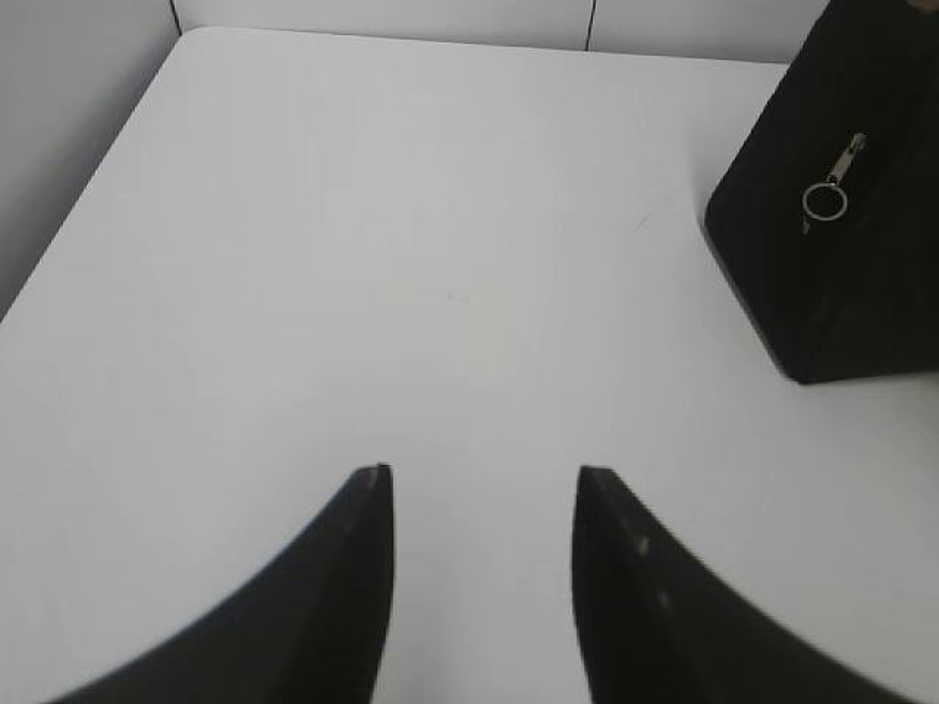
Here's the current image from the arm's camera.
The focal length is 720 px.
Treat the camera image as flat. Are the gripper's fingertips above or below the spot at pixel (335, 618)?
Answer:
Above.
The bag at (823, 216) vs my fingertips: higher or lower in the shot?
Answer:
Higher.
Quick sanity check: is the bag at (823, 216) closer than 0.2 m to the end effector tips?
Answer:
No.
